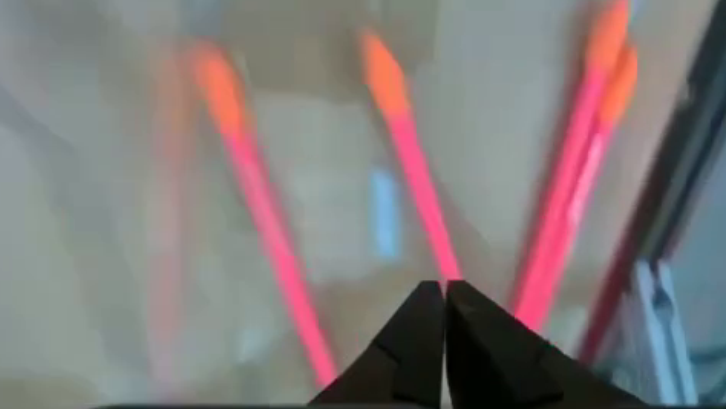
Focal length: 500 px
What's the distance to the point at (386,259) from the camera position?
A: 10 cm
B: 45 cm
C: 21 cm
C
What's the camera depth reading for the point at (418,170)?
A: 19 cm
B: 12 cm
A
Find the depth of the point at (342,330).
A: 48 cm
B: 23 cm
B
